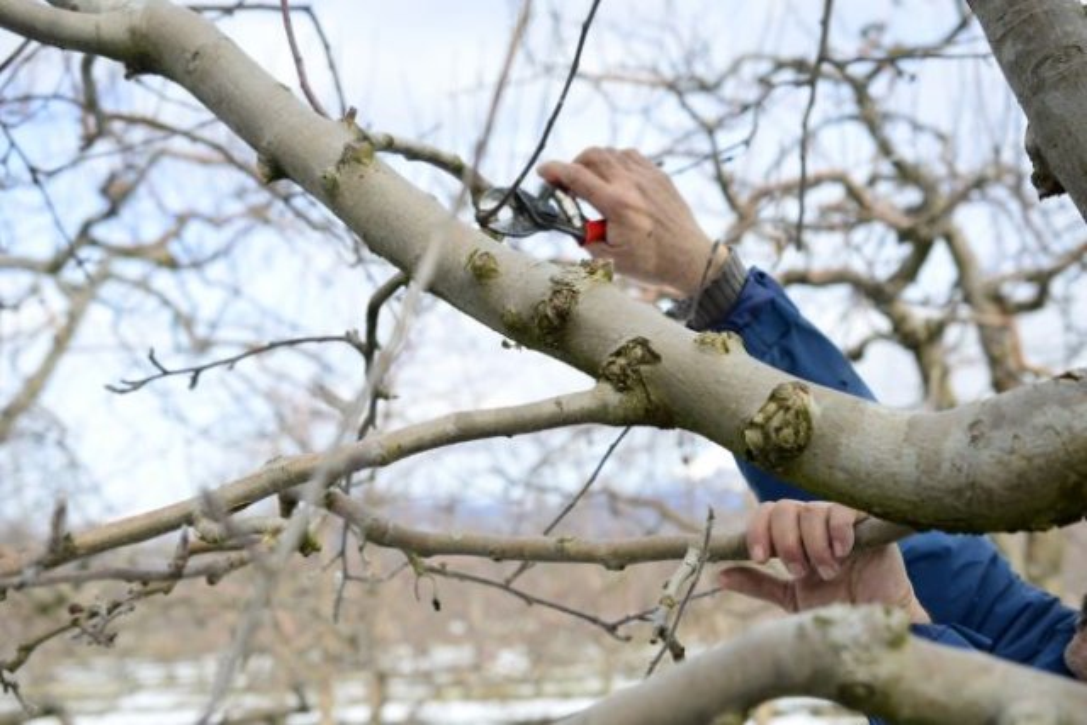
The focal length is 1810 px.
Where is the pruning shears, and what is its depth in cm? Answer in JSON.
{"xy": [537, 214], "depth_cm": 135.7}
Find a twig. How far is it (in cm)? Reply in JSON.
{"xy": [231, 359], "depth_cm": 145.9}
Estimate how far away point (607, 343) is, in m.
1.023
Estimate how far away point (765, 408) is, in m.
0.974
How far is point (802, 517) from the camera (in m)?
1.120
